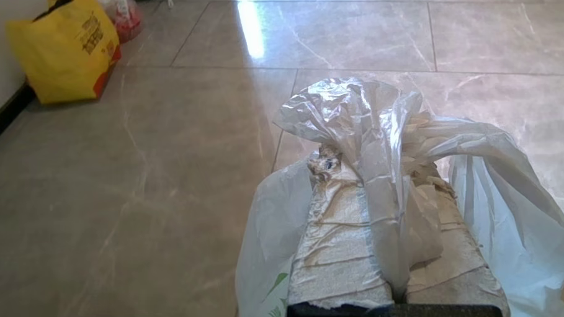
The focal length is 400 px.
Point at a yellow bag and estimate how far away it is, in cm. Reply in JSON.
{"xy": [62, 46], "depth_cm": 106.4}
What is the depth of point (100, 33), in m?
1.19
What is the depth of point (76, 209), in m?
0.92
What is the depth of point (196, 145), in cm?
104.3
